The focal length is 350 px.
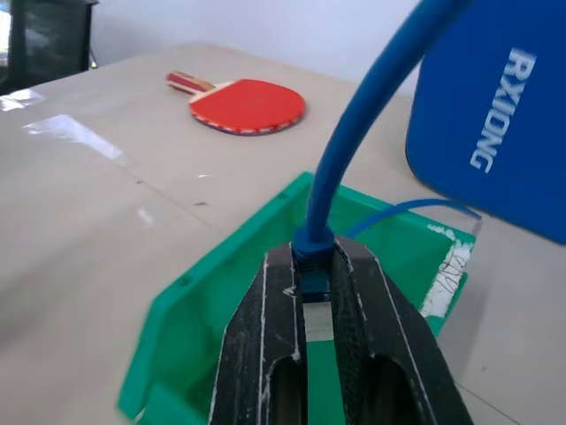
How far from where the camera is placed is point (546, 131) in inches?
9.64

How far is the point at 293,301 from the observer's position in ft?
0.222

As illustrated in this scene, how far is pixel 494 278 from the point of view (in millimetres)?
263

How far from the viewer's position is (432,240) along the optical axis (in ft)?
0.650

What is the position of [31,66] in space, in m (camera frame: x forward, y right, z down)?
(0.928, -0.667, -0.392)

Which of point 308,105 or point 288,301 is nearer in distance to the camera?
point 288,301

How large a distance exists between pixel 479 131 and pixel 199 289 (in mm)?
246

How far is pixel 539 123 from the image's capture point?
245 mm

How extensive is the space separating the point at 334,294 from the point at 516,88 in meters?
0.247

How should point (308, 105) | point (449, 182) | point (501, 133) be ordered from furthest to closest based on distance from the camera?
point (308, 105), point (449, 182), point (501, 133)

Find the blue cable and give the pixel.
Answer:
(332, 165)

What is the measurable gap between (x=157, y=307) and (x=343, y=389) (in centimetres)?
11.8

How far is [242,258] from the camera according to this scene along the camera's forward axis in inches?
7.84

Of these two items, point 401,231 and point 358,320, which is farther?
point 401,231

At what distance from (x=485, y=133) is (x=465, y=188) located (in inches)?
2.20

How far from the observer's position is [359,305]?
6.5 cm

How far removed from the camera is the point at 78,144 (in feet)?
1.391

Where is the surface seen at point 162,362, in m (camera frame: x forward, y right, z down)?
(0.167, -0.056, 0.072)
